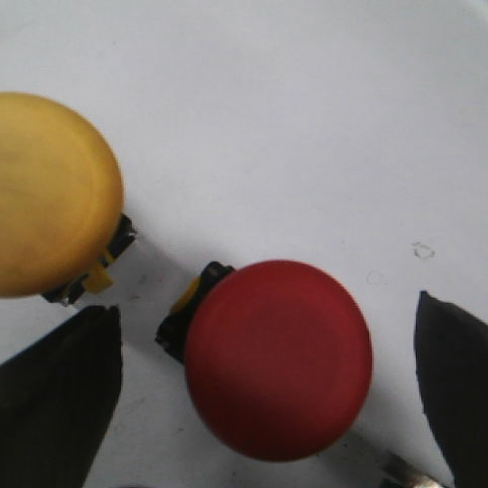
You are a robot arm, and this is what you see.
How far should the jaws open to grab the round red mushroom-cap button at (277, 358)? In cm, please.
About 3.8 cm, judging by the image.

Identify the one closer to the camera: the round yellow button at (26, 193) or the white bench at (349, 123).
The round yellow button is nearer.

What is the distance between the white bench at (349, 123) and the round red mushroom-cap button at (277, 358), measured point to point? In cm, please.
roughly 12.1 cm

